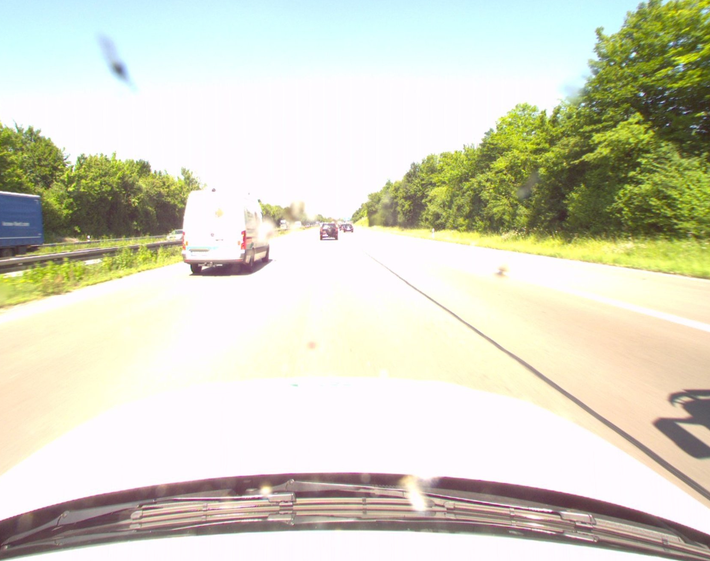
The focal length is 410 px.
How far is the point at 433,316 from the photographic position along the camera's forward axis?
22.9 ft

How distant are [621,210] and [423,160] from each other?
143 ft

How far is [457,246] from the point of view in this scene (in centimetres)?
2773

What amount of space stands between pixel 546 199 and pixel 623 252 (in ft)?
27.9

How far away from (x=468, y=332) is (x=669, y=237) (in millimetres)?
16353

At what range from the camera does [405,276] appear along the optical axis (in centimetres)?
1237

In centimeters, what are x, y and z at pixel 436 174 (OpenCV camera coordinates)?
(1106, -1458, 5739)

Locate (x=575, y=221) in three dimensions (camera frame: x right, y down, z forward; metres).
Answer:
(11.71, -3.23, 23.31)

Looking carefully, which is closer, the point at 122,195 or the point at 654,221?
the point at 654,221

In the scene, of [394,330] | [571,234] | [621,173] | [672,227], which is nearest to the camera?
[394,330]

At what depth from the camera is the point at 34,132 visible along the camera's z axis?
159 feet

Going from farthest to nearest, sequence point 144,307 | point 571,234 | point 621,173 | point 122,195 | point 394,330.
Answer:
1. point 122,195
2. point 571,234
3. point 621,173
4. point 144,307
5. point 394,330

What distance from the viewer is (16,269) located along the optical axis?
921 centimetres

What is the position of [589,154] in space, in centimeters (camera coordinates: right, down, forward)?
(1081, -588, 1978)

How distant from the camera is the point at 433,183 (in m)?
57.9

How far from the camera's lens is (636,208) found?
19025mm

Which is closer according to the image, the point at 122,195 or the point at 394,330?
the point at 394,330

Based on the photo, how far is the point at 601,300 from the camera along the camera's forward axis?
27.9ft

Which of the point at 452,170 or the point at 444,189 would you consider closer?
the point at 452,170

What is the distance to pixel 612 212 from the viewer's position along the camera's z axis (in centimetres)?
2070

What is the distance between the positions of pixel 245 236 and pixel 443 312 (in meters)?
6.98

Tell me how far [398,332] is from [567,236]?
21.6 meters

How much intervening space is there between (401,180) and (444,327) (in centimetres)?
7462
